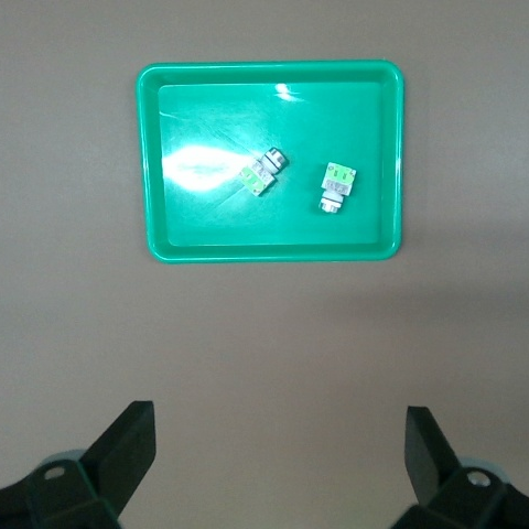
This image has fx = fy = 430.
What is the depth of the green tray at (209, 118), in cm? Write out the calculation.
Actual size ≈ 33.3 cm
Edge pixels: (143, 164), (400, 159)
Size in the image = √((400 - 143)² + (164 - 159)²) = 257 px
Depth = focal length × actual size / size in the image = 430 × 33.3 / 257 = 55.7 cm
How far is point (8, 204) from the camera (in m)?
0.58
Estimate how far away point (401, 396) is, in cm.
63.5
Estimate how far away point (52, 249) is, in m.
0.59
